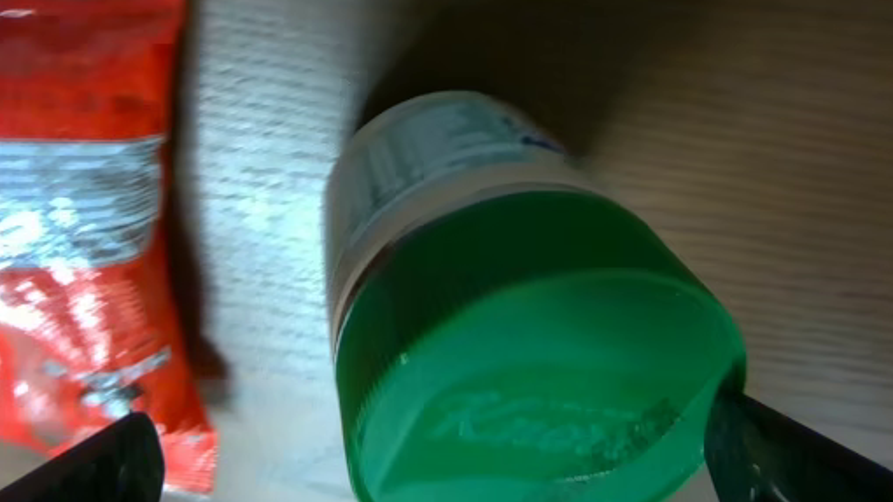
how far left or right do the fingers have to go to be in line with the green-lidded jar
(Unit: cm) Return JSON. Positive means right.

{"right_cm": 1.7}

